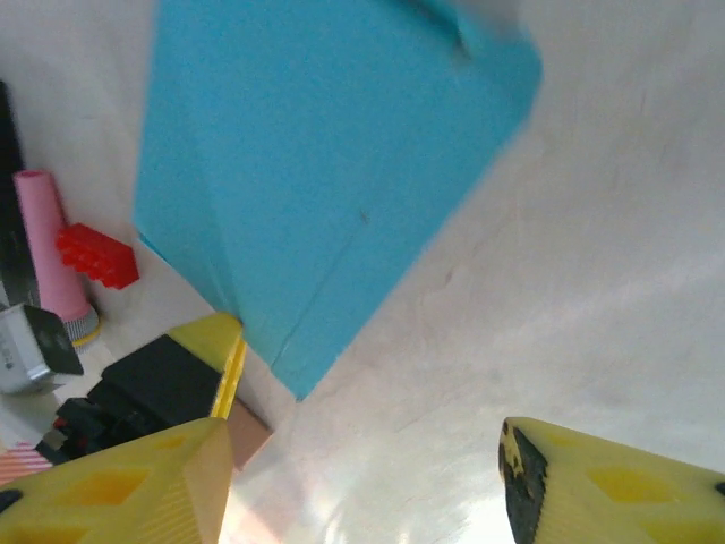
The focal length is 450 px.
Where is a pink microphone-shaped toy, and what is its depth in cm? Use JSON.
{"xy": [59, 282], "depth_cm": 37.9}
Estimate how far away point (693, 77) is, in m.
0.14
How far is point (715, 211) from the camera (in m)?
0.15
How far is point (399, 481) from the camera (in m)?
0.33
